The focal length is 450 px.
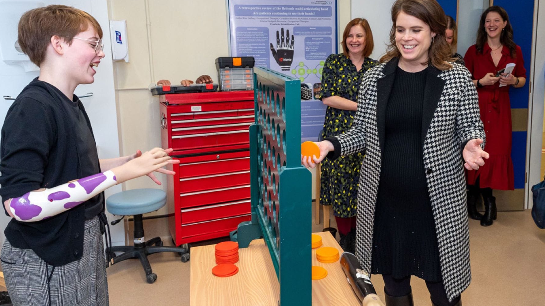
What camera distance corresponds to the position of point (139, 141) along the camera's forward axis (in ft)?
12.9

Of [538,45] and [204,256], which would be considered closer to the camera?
[204,256]

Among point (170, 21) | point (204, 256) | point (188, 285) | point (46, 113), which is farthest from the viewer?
point (170, 21)

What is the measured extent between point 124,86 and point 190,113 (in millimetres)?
904

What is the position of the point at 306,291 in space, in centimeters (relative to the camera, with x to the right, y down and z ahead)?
(8, 33, 109)

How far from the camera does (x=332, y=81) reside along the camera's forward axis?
10.1 ft

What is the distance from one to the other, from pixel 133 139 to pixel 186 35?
1.02 metres

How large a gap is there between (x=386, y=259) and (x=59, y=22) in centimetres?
143

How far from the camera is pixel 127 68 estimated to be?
3812mm

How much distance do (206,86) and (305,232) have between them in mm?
2441

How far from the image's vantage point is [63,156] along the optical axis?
1.27 m

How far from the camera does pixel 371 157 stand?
1.79 meters

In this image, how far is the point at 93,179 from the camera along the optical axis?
4.05 feet

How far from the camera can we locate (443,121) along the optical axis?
1.63m

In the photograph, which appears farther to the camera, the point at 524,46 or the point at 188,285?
the point at 524,46

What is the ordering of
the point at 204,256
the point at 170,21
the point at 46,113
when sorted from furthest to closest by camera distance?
1. the point at 170,21
2. the point at 204,256
3. the point at 46,113

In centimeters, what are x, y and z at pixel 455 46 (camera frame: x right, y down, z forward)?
(161, -94, 399)

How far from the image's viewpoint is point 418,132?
1686 millimetres

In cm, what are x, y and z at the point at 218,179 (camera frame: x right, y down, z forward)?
(-41, 21, 344)

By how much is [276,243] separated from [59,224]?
625mm

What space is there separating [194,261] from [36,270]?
496 mm

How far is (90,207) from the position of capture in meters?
1.38
